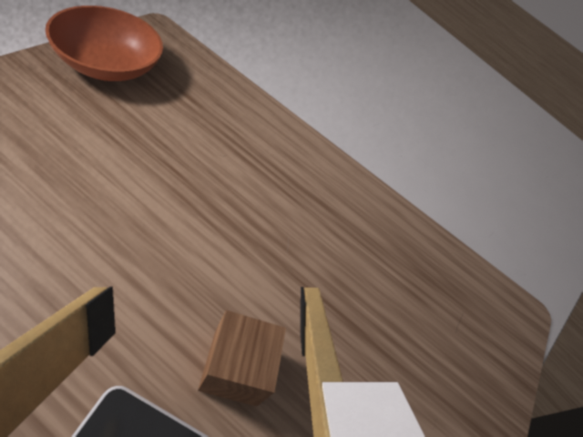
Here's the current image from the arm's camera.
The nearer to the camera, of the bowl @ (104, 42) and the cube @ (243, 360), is the cube.
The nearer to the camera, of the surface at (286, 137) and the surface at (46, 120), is the surface at (46, 120).
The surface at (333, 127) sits 0.49 m from the camera.
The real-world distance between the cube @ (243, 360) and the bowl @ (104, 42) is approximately 0.38 m.
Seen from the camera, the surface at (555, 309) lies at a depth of 0.43 m.
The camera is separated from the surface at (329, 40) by 0.61 m.
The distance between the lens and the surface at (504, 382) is 0.36 m.
